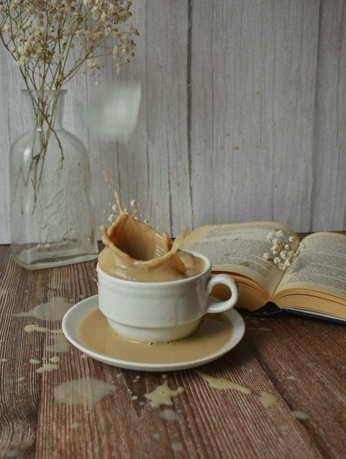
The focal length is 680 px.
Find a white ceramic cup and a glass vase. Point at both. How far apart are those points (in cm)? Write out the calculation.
White ceramic cup: at (161, 304), depth: about 52.1 cm
Glass vase: at (51, 190), depth: about 74.0 cm
Difference in the image plane: about 15.9 cm
Depth difference = 74.0 - 52.1 = 21.9 cm
Straight-line distance = sqrt(difference in the image plane^2 + depth difference^2) = sqrt(15.9^2 + 21.9^2) = 27.1 cm
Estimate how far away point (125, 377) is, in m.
0.52
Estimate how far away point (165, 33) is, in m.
0.80
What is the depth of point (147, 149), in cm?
83.7
